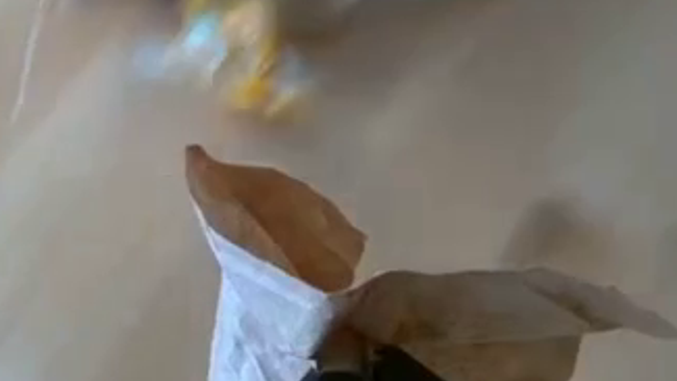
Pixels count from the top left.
pixel 23,361 observed depth:
6.7 inches
pixel 321,48 distance from viewpoint:
8.2 inches
pixel 48,105 depth estimate:
7.4 inches
